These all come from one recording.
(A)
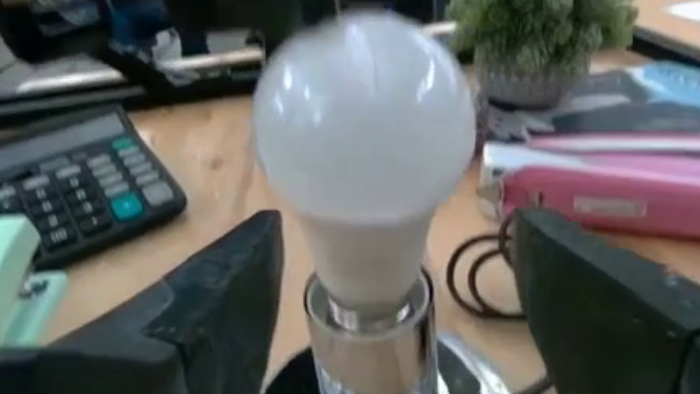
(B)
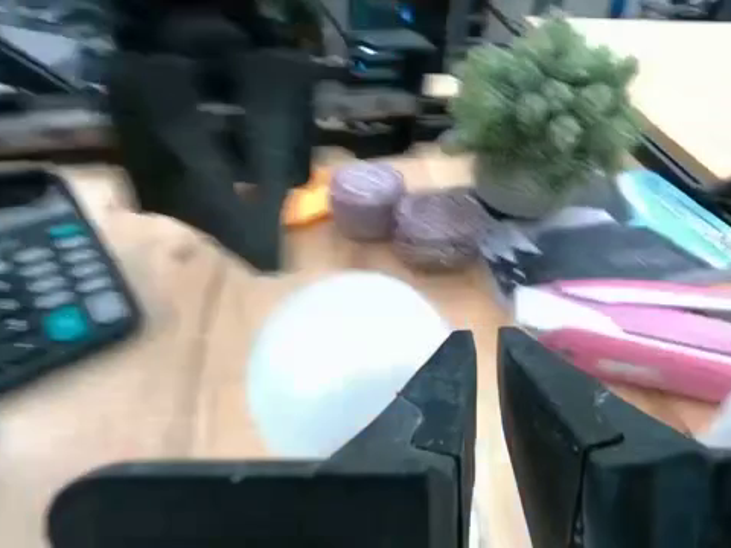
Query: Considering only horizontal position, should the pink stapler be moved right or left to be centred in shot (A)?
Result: left
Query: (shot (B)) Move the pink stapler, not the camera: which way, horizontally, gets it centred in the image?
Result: left
